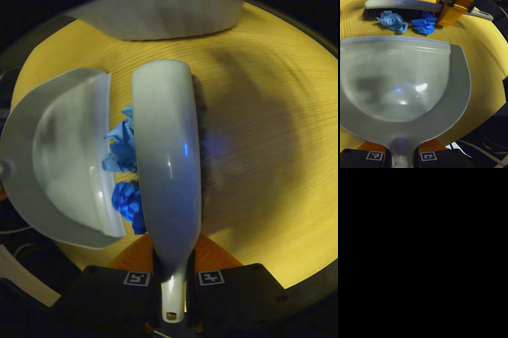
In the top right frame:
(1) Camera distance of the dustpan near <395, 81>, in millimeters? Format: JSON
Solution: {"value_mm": 149}
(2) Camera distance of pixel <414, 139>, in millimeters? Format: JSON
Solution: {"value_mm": 105}
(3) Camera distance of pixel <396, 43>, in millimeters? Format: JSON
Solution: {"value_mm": 151}
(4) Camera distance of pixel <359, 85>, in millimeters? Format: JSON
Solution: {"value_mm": 130}
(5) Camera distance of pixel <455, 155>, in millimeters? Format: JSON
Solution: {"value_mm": 67}
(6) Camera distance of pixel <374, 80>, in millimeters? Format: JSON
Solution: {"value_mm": 139}
